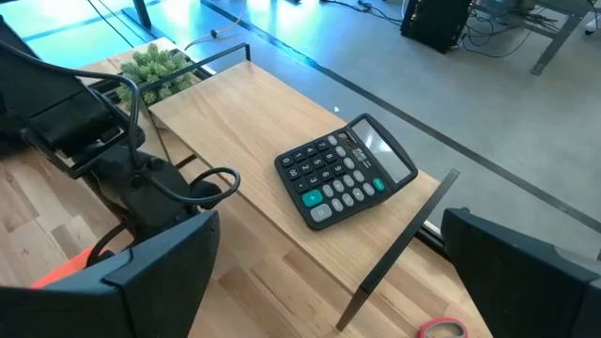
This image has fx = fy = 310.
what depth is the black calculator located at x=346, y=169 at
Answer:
Roughly 0.39 m.
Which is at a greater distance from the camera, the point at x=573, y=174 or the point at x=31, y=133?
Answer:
Probably the point at x=573, y=174.
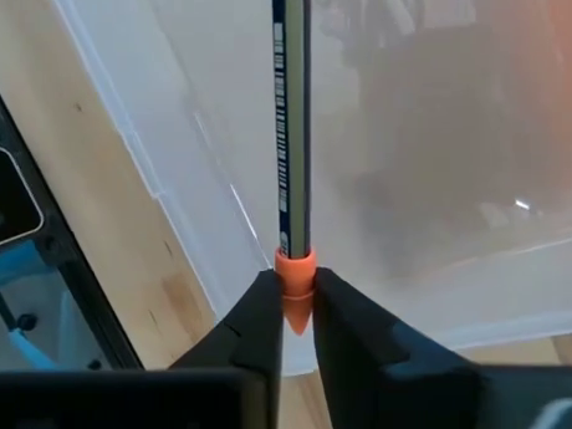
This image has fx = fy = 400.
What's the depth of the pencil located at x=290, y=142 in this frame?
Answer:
Maybe 0.08 m.
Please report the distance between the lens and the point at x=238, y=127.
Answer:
Roughly 0.16 m.
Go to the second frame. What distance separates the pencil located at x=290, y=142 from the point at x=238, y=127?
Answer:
Around 0.08 m.
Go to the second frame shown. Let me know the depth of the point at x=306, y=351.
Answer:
0.18 m.
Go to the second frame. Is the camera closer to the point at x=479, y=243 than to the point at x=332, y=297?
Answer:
No.
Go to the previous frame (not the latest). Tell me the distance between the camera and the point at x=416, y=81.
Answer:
The point at x=416, y=81 sits about 2.62 m away.
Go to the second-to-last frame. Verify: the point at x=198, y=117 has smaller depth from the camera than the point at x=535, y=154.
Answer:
Yes.
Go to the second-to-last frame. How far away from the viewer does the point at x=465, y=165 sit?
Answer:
The point at x=465, y=165 sits about 2.04 m away.
